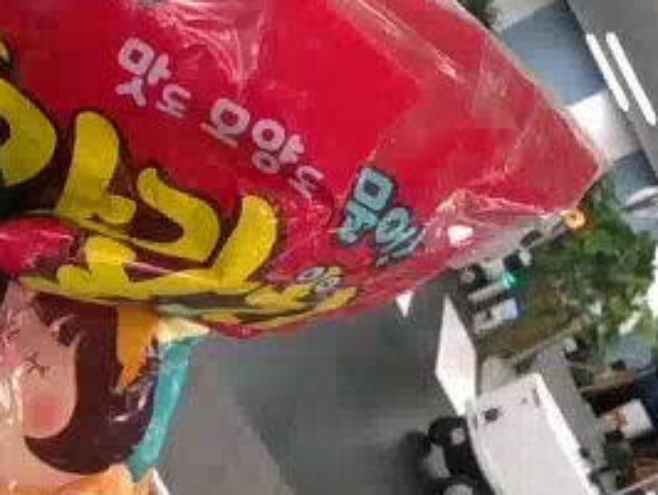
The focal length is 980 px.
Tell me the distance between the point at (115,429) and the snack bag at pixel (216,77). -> 9.3 centimeters
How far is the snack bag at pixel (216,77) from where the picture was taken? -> 17.3 centimeters
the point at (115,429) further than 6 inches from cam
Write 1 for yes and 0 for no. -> 1
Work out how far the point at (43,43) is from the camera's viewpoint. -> 17.3 centimeters
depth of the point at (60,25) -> 17.0 centimeters
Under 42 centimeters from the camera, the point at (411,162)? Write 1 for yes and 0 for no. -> 1
